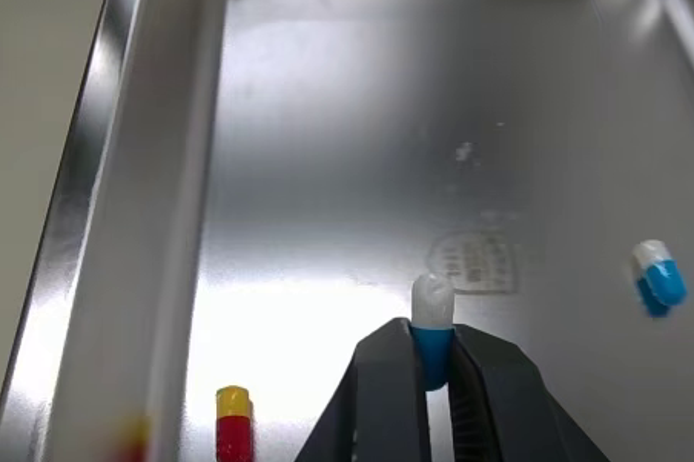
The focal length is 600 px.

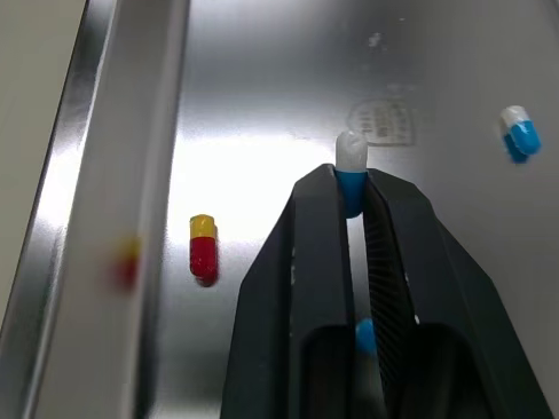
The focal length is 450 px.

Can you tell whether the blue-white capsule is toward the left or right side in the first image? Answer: right
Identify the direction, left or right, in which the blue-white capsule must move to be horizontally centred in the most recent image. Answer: left
